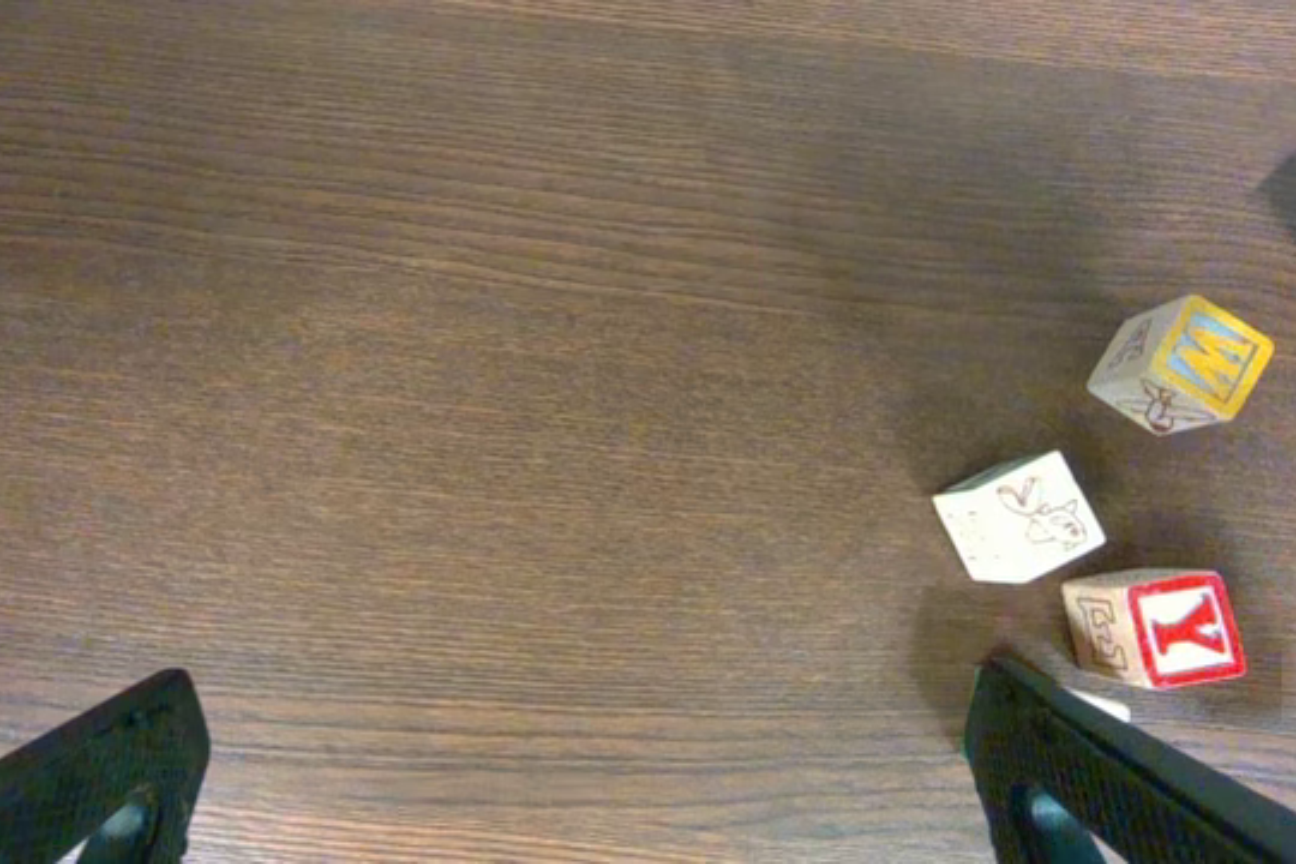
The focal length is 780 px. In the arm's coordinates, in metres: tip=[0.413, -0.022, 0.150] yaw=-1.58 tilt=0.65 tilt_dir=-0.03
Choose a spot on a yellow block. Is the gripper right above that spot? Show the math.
Yellow block: at (1210, 358)
Spot straight below the gripper: (581, 632)
Offset right in the image ≈ 0.194 m
Offset up in the image ≈ 0.085 m
Image right, in the arm's axes = (cos(yaw), sin(yaw)) = (cos(-1.58), sin(-1.58)) = (-0.009, -1.000)
Image up, in the arm's axes = (-sin(yaw), cos(yaw)) = (1.000, -0.009)
Move = offset right · image right + offset up · image up = 0.194 · (-0.009, -1.000) + 0.085 · (1.000, -0.009) = (0.083, -0.195) m
Goal = tip + move = (0.413, -0.022) + (0.083, -0.195) = (0.496, -0.217) m
Length of the move = √(0.083² + (-0.195)²) = 0.212 m
Lined up (within 0.02 m)? 0.212 ≥ 0.02, so no
